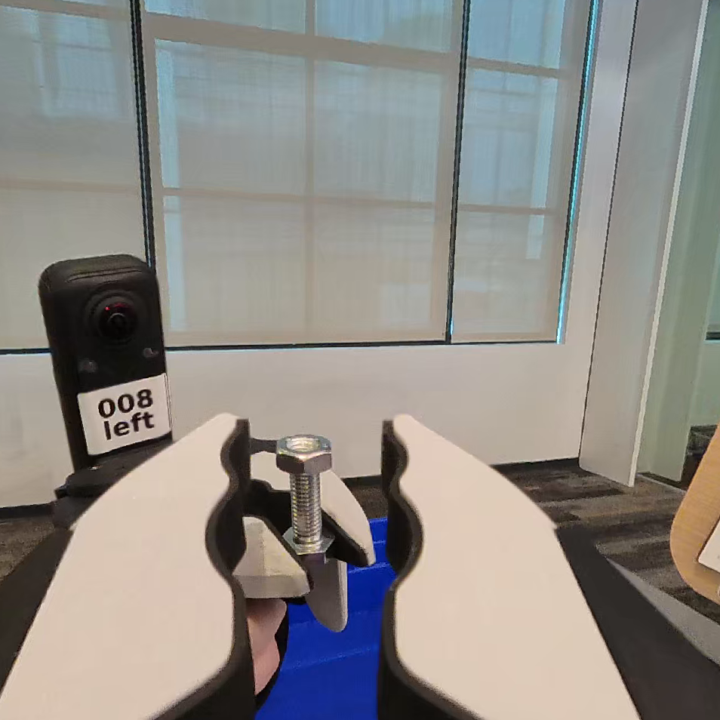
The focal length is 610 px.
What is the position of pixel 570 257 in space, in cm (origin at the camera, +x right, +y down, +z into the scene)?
(114.9, -51.2, 359.8)

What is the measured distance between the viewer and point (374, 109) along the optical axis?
3.173 metres

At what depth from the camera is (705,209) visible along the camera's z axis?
11.207ft

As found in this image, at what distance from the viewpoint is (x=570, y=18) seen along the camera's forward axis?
348.9 cm

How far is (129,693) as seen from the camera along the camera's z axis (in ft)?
0.204

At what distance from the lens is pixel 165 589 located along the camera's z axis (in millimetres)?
78

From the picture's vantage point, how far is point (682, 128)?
3.216m

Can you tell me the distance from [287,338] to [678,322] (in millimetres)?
2148

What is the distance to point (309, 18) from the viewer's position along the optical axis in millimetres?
3015

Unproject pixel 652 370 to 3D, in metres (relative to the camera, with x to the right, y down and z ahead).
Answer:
(1.651, 0.110, 3.618)

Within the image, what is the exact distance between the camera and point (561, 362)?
364.7cm

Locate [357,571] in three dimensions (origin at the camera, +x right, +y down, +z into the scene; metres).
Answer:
(-0.005, 0.233, 0.625)

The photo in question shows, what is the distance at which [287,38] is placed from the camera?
299.0 cm
